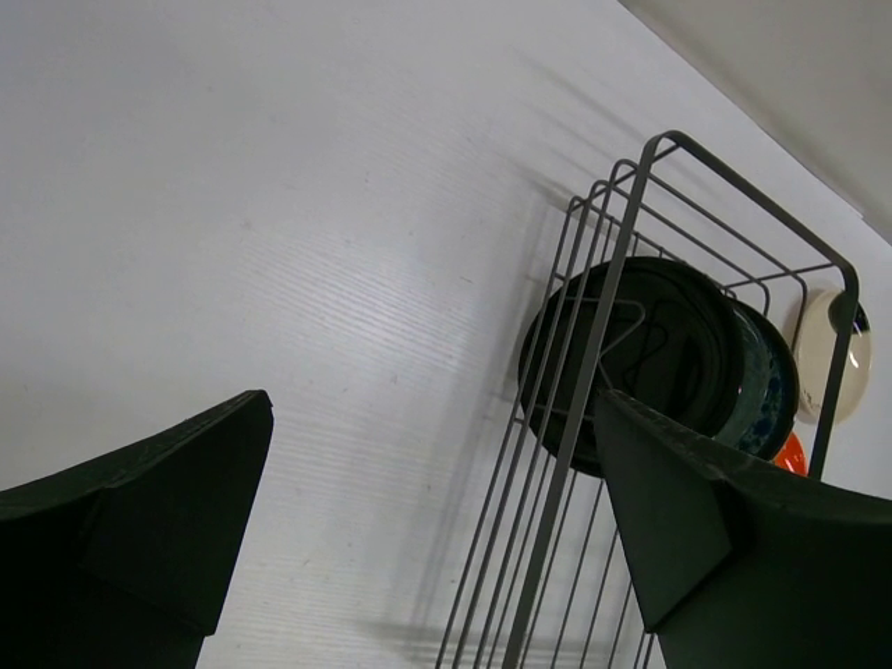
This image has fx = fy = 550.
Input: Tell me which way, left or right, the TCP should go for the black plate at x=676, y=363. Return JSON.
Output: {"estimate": "right"}
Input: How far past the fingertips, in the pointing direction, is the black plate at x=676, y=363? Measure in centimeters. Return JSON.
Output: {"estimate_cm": 12.1}
